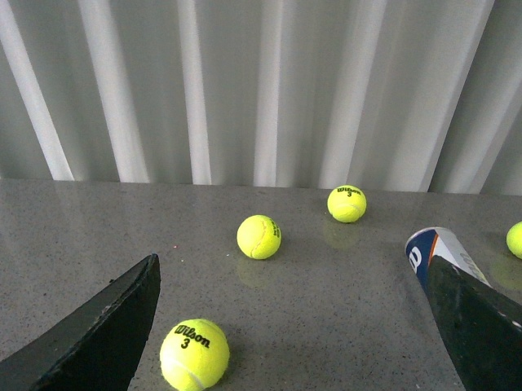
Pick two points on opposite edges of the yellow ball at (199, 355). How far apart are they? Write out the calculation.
Physical span ≈ 6.6 cm
Opposite edges: (160, 355), (228, 355)
Apparent span = 228 − 160 = 68 px
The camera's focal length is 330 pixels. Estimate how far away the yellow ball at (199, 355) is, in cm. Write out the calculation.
Distance from the camera = focal length × physical span ÷ apparent span = 330 × 6.6 ÷ 68 = 32.0 cm
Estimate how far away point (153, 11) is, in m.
0.546
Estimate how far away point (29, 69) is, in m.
0.552
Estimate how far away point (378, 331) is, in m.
0.401
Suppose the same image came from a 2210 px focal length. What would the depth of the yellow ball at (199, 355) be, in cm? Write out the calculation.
Distance from the camera = focal length × physical span ÷ apparent span = 2210 × 6.6 ÷ 68 = 214.5 cm
